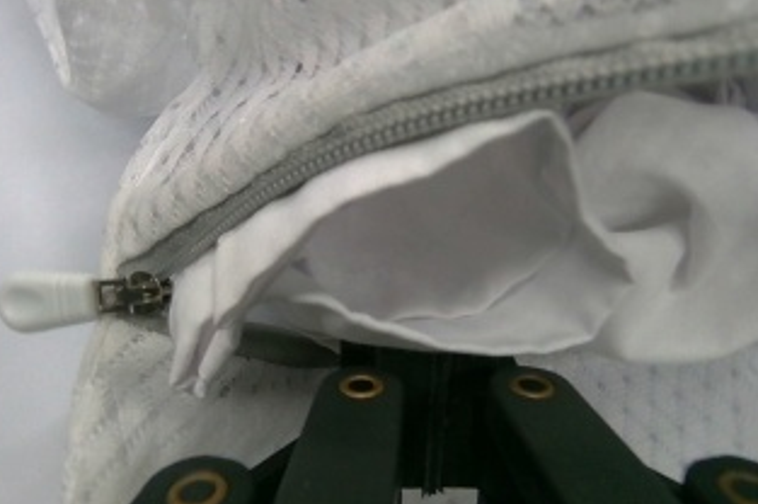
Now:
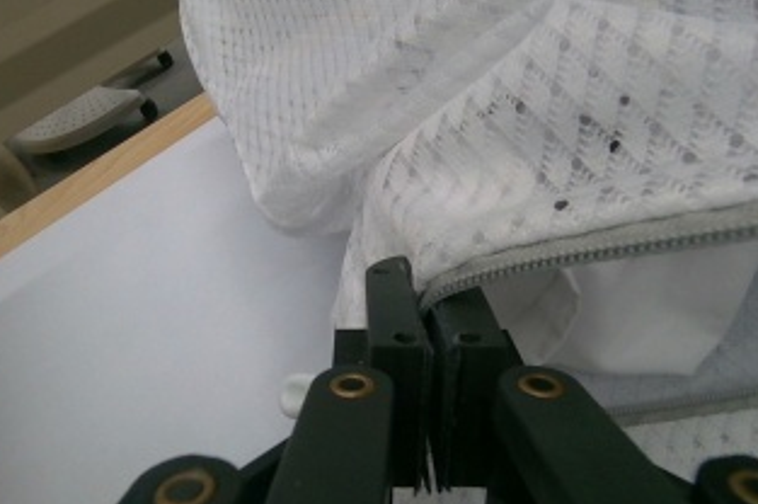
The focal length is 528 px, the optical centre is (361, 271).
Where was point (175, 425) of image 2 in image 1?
out of view
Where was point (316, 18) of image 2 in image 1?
out of view
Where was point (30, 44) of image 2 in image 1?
out of view
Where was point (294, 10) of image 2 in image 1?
out of view
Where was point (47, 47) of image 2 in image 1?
out of view
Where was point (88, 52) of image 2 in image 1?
out of view
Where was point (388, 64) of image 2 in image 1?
out of view
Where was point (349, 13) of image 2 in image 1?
out of view
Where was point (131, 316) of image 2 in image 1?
out of view
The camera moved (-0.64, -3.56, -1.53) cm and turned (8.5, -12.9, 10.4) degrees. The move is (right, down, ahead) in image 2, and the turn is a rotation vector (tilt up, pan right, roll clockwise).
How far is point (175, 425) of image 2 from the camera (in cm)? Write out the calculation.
In image 1: out of view, so can't triangulate
Estimated depth ≈ 18.3 cm
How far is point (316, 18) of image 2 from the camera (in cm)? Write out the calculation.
In image 1: out of view, so can't triangulate
Estimated depth ≈ 17.7 cm
